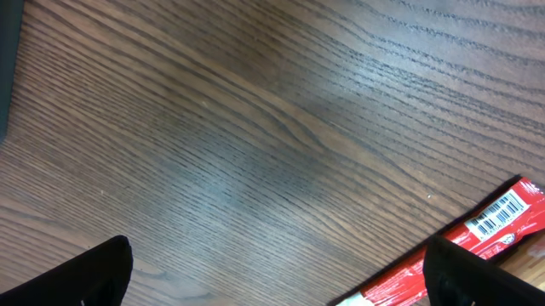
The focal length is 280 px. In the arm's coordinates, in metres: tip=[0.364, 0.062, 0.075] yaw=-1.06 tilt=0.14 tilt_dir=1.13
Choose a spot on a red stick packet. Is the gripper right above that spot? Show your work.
Red stick packet: pixel (509, 219)
Where the gripper would land: (282, 163)
Gap right in the picture ≈ 0.136 m
Gap up in the picture ≈ -0.027 m
Picture right, in the arm's axes = (cos(yaw), sin(yaw)) = (cos(-1.06), sin(-1.06)) = (0.489, -0.872)
Picture up, in the arm's axes = (-sin(yaw), cos(yaw)) = (0.872, 0.489)
Move = gap right × picture right + gap up × picture up = 0.136 × (0.489, -0.872) + (-0.027) × (0.872, 0.489) = (0.043, -0.132) m
Target = tip + move = (0.364, 0.062) + (0.043, -0.132) = (0.407, -0.070) m
Length of the move = √(0.043² + (-0.132)²) = 0.139 m
Lined up (within 0.02 m)? 0.139 ≥ 0.02, so no
